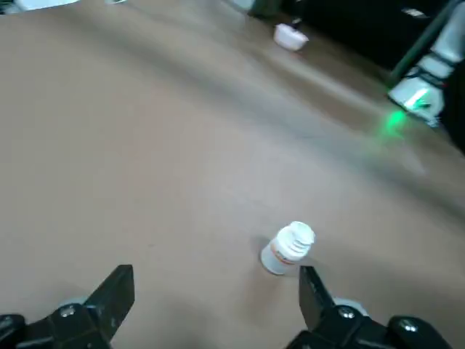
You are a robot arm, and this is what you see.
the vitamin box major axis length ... 6.2 cm
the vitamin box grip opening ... 3.2 cm
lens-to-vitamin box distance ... 26.9 cm
